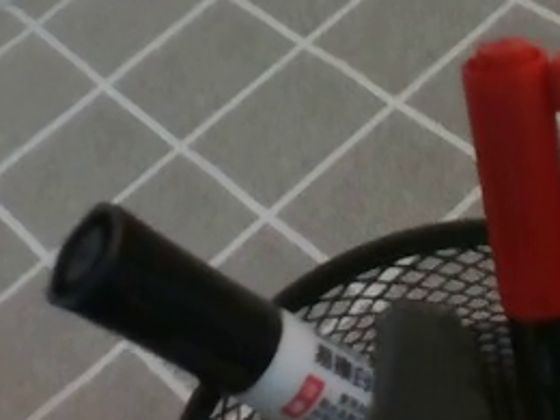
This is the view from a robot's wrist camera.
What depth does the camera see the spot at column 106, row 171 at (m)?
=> Approx. 0.366 metres
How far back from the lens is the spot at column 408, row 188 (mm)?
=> Approx. 335 millimetres
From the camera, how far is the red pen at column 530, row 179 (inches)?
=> Approx. 7.0 inches
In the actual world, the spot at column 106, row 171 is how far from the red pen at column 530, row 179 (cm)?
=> Approx. 20.5 centimetres
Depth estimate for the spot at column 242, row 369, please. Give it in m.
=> Approx. 0.182 metres
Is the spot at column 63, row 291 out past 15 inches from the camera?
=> No
